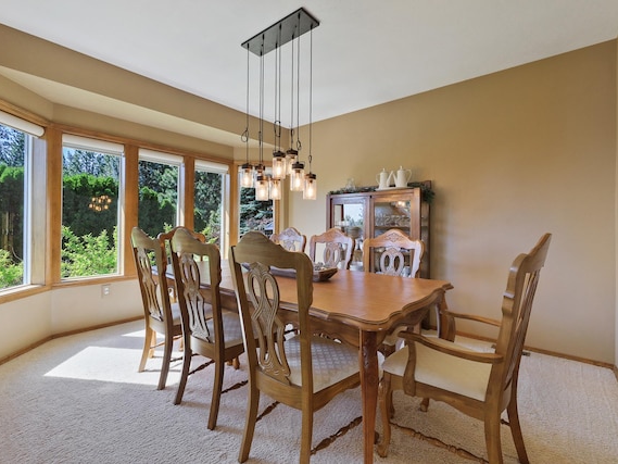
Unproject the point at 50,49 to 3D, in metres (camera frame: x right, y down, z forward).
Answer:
(-2.13, -1.50, 2.60)

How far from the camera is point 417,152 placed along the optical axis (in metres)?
3.66

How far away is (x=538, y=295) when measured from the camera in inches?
114

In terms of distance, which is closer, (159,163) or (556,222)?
(556,222)

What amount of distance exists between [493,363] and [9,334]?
11.6 feet

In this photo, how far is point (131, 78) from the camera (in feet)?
10.3

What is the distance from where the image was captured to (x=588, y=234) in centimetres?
271

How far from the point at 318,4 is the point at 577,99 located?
2326 mm

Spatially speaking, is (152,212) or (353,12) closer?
(353,12)

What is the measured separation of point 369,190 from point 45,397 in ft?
10.9

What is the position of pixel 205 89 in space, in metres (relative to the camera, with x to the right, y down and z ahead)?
(-1.15, -1.59, 3.55)

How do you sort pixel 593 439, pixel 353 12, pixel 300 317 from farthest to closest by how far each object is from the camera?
1. pixel 353 12
2. pixel 593 439
3. pixel 300 317

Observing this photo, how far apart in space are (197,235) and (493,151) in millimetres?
3109

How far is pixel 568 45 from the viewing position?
2681mm

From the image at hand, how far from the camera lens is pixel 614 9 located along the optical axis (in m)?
2.23

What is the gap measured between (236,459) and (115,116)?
3.54m

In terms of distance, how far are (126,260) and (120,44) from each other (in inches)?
86.3

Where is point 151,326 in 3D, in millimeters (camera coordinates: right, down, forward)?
(-1154, 692, 2326)

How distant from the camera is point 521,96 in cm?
300

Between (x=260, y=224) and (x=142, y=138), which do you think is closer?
(x=142, y=138)

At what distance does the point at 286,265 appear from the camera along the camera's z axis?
4.21 ft

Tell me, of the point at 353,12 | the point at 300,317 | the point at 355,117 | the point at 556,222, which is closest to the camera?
the point at 300,317

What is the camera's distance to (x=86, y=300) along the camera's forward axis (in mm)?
3316
